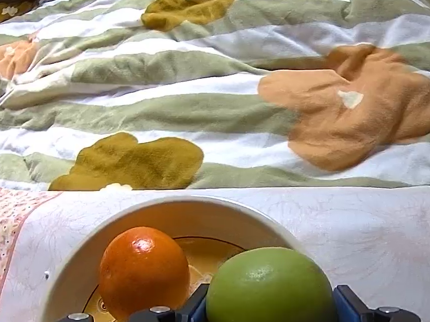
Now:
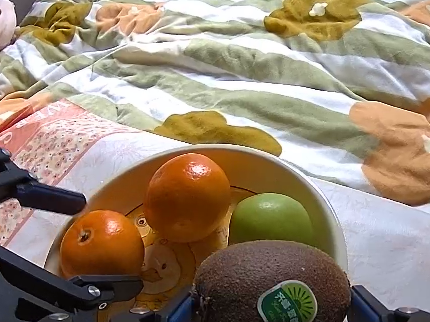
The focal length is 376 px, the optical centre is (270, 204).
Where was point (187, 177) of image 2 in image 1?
[137, 258]
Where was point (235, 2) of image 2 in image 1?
[107, 8]
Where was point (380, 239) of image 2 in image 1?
[347, 243]
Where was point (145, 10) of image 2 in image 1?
[20, 46]
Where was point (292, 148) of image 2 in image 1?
[213, 147]
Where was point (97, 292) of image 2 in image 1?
out of view
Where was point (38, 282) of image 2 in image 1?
out of view
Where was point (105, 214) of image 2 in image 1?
out of view
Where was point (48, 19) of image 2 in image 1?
out of view
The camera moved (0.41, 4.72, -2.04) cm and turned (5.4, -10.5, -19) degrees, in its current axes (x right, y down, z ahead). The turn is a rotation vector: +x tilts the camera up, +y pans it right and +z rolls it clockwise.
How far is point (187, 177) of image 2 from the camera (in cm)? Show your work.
Same point in image 1: (137, 258)
Lens distortion: too large to triangulate
Depth: about 22.9 cm
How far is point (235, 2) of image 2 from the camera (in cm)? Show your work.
Same point in image 1: (107, 8)
Lens distortion: too large to triangulate
Depth: about 93.3 cm
